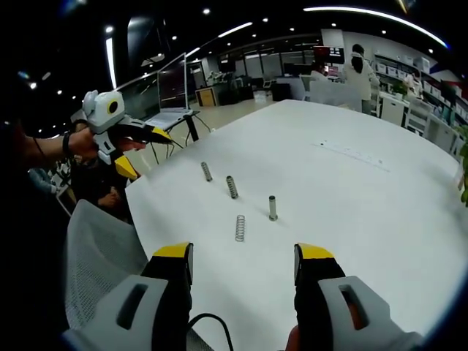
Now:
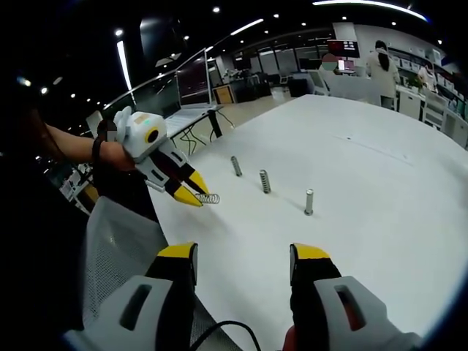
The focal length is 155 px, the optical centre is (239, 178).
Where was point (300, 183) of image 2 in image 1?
[267, 189]
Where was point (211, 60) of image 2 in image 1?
[197, 61]
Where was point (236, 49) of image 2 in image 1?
[222, 51]
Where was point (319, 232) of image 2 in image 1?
[282, 238]
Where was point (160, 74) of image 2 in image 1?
[145, 73]
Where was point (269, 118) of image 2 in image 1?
[245, 123]
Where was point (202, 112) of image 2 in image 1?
[178, 117]
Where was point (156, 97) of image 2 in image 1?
[139, 97]
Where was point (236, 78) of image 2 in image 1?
[220, 81]
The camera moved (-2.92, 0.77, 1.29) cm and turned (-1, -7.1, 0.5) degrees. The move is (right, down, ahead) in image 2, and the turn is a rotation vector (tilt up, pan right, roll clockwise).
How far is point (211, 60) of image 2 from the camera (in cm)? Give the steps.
Match in image 1: (197, 61)
Lens distortion: too large to triangulate
Depth ≈ 458.3 cm
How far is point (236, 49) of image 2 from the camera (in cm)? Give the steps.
Match in image 1: (222, 51)
Lens distortion: too large to triangulate
Depth ≈ 430.0 cm
